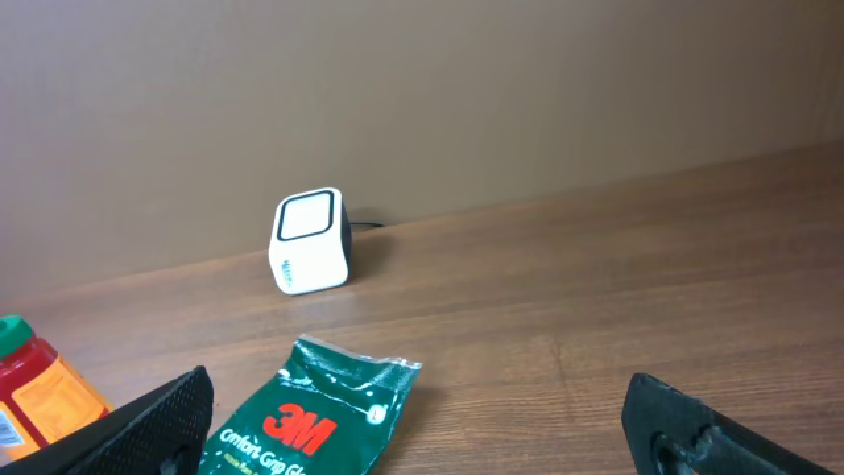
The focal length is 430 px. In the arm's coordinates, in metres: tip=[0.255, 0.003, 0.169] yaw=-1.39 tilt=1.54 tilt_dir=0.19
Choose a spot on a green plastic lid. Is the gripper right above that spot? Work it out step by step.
Green plastic lid: pixel (19, 334)
Where the gripper would land: below the image
Offset right in the image ≈ -0.236 m
Offset up in the image ≈ 0.115 m
Image right, in the arm's axes = (cos(yaw), sin(yaw)) = (cos(-1.39), sin(-1.39)) = (0.180, -0.984)
Image up, in the arm's axes = (-sin(yaw), cos(yaw)) = (0.984, 0.180)
Move = offset right × image right + offset up × image up = -0.236 × (0.180, -0.984) + 0.115 × (0.984, 0.180) = (0.071, 0.253) m
New position = tip + move = (0.255, 0.003) + (0.071, 0.253) = (0.326, 0.256) m
Length of the move = √(0.071² + 0.253²) = 0.263 m
Lined up (within 0.02 m)? 0.263 ≥ 0.02, so no
